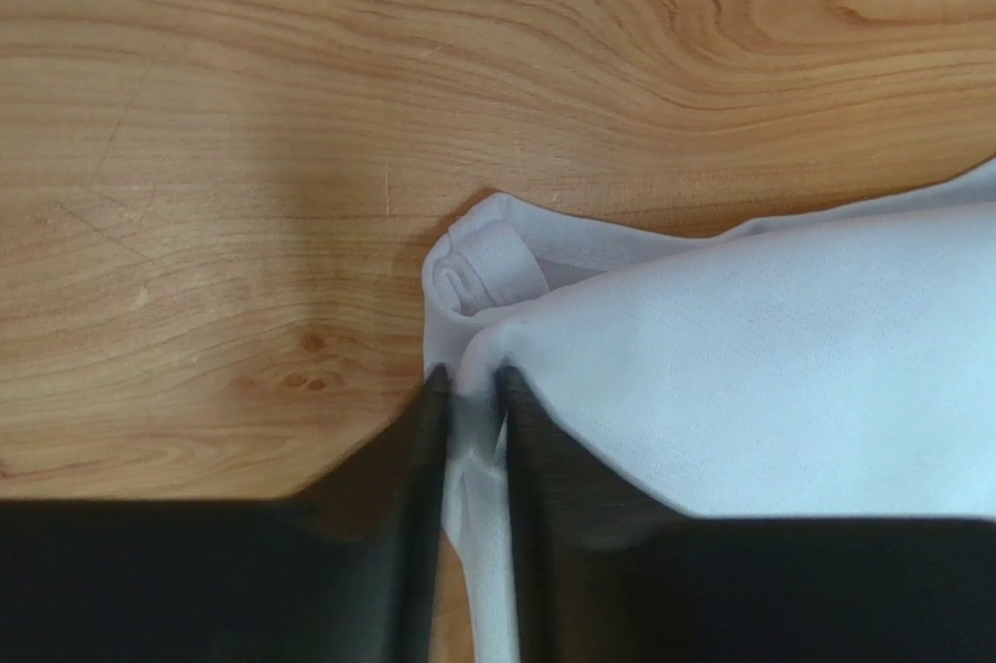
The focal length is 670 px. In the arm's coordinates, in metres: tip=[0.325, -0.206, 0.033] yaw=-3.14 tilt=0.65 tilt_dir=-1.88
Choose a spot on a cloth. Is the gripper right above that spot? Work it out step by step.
Cloth: pixel (820, 369)
Going straight down, the gripper lands at: (477, 382)
Error right in the image ~ 0.090 m
Error up in the image ~ -0.005 m
Image right, in the arm's axes = (cos(yaw), sin(yaw)) = (cos(-3.14), sin(-3.14)) = (-1.000, -0.002)
Image up, in the arm's axes = (-sin(yaw), cos(yaw)) = (0.002, -1.000)
Move = error right * image right + error up * image up = 0.090 * (-1.000, -0.002) + (-0.005) * (0.002, -1.000) = (-0.090, 0.005) m
Target = tip + move = (0.325, -0.206) + (-0.090, 0.005) = (0.235, -0.201) m
Distance to move = sqrt((-0.090)**2 + 0.005**2) = 0.090 m
Lined up (within 0.02 m)? 0.090 >= 0.02, so no
